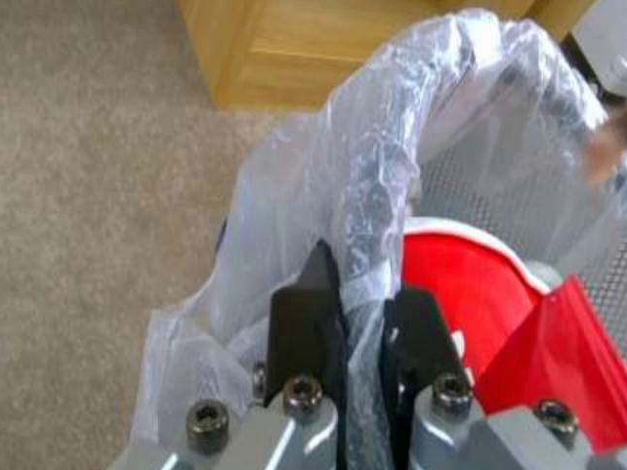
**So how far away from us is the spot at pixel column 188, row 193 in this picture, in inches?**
22.8 inches

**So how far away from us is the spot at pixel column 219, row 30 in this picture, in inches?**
24.3 inches

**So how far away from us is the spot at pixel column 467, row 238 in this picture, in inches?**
6.8 inches

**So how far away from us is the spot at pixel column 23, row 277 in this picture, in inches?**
17.4 inches

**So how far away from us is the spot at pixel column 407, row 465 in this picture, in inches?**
3.8 inches

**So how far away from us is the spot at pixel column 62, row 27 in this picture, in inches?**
23.2 inches

